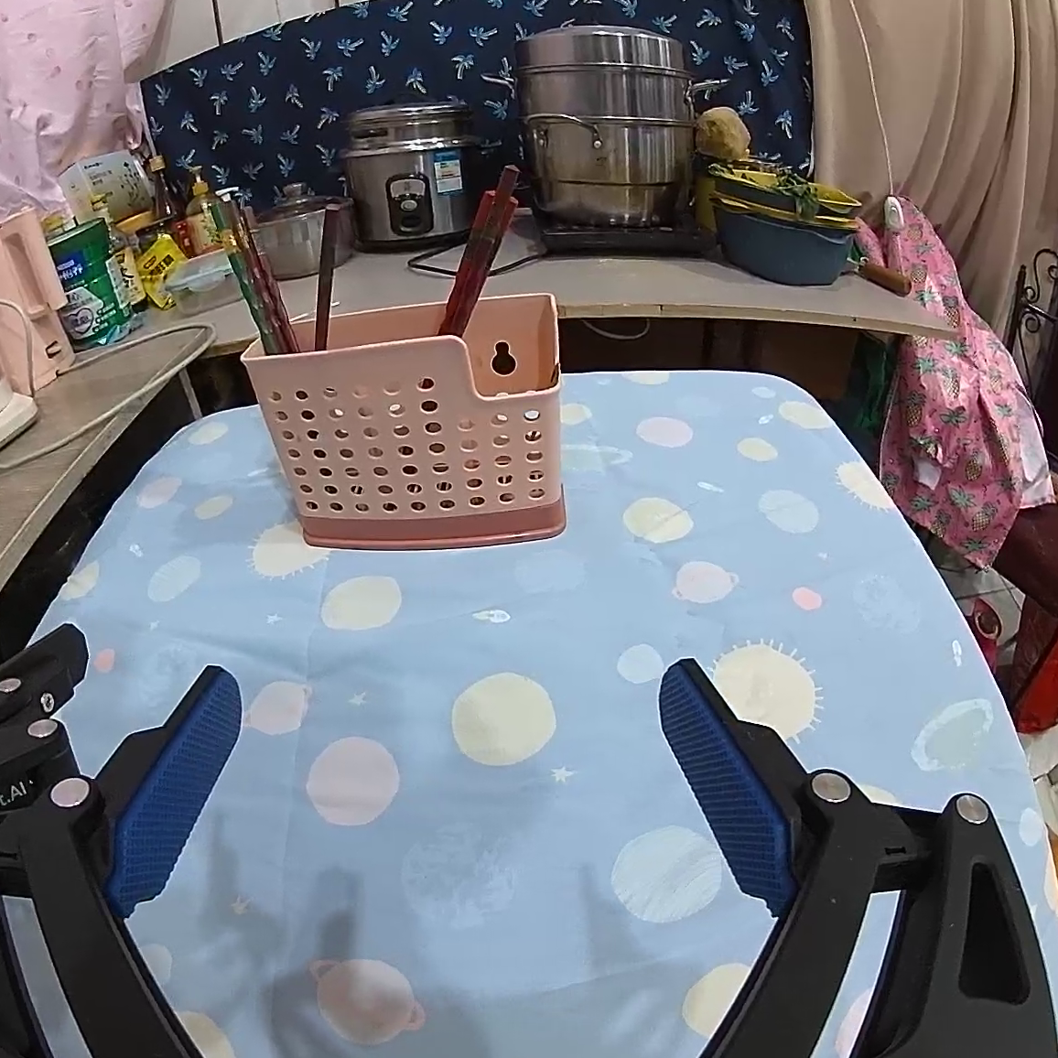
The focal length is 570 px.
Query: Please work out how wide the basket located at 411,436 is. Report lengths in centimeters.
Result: Roughly 17.9 centimeters.
